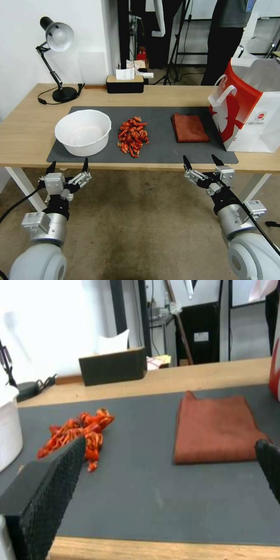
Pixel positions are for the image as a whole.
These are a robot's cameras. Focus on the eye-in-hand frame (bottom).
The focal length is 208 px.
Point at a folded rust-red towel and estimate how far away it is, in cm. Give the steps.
Pixel: (214, 428)
Opposite edges: (176, 427), (266, 434)
Apparent span = √((266 − 176)² + (434 − 427)²) = 90 px
Actual span ≈ 14.8 cm
Depth = focal length × actual span ÷ apparent span = 208 × 14.8 ÷ 90 = 34.2 cm
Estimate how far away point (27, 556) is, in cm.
7.1
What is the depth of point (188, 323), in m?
2.609
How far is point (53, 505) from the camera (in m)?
0.087
